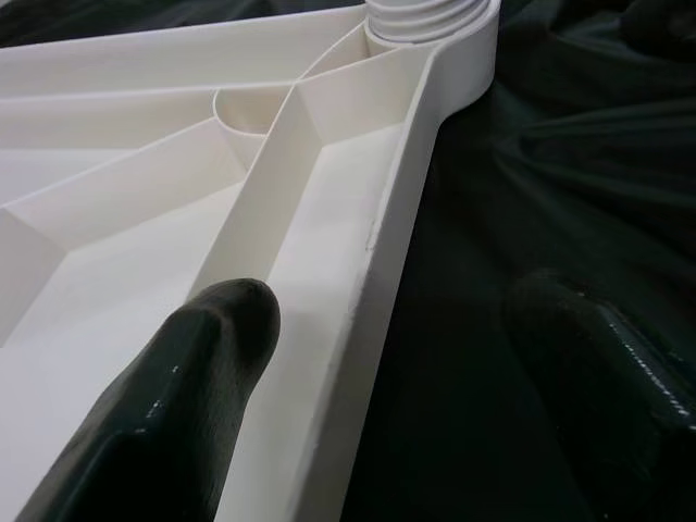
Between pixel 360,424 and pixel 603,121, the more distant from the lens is pixel 603,121.
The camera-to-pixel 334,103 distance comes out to 190 millimeters.
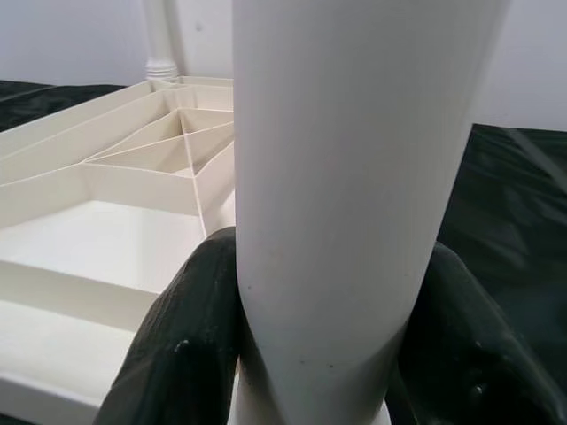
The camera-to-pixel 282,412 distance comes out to 68 millimeters.
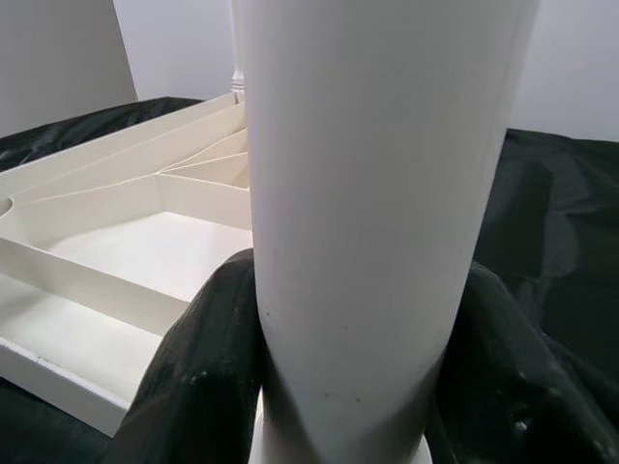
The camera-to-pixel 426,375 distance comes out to 63 millimeters.
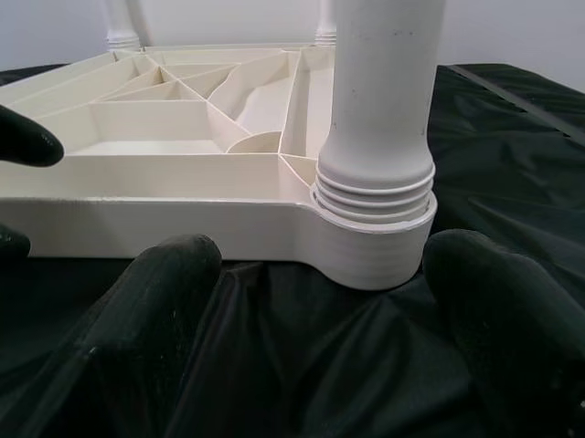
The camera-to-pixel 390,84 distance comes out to 124 millimeters.
